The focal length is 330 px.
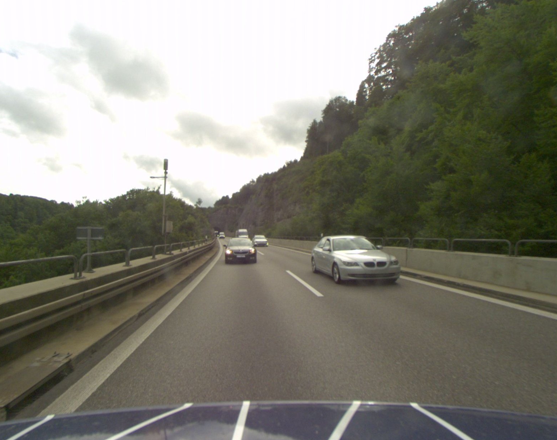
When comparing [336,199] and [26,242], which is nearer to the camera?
[336,199]

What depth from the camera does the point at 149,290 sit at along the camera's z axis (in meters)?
8.59

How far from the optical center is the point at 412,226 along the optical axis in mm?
23817

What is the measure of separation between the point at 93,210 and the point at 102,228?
7642mm

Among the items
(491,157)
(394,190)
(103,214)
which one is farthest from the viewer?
(103,214)

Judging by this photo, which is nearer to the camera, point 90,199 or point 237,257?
point 237,257

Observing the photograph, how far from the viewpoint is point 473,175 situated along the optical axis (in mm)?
13134

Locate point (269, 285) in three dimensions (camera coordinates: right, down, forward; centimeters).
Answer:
(-37, 215, 1065)

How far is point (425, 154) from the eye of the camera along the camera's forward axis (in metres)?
31.1

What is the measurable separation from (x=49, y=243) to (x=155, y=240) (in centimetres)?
1960

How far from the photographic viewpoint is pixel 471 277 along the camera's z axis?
30.7 ft

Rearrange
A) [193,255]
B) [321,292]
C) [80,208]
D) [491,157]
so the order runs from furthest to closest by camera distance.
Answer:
[80,208] → [193,255] → [491,157] → [321,292]

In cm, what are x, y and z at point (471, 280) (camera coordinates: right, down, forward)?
(515, 168, 936)

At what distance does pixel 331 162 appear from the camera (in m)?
41.1

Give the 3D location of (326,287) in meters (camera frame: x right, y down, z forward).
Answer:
(1.39, 2.08, 10.08)

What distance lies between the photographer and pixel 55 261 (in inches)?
2122

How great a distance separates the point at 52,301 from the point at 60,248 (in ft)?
233

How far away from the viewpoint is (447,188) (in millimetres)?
15288

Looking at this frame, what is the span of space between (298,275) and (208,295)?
4833 mm

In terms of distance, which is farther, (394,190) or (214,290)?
(394,190)

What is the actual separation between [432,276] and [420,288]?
1.74m

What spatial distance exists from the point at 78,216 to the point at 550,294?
84.4m

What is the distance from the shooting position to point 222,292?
31.3ft
